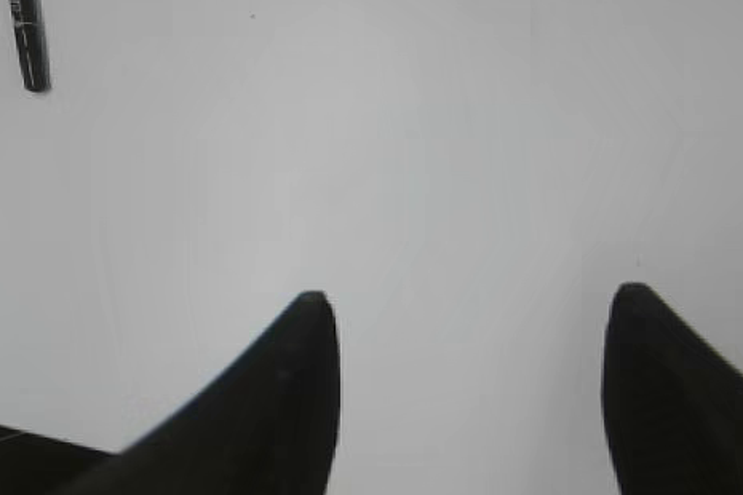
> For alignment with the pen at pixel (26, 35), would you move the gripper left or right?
Left
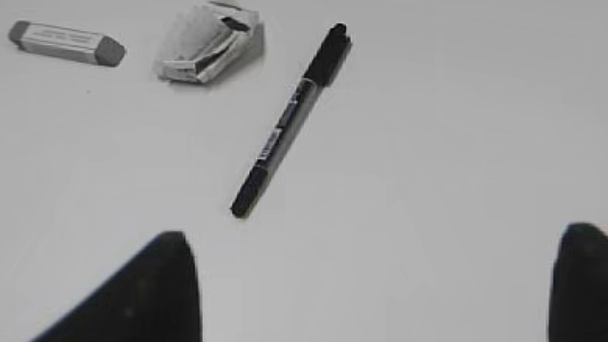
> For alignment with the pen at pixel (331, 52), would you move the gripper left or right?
Left
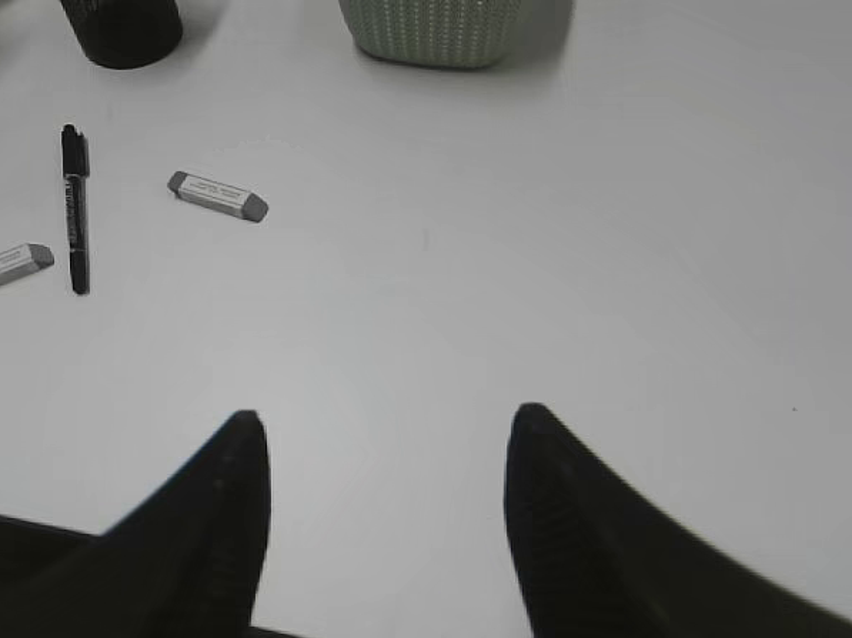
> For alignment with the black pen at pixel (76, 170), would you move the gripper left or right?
Left
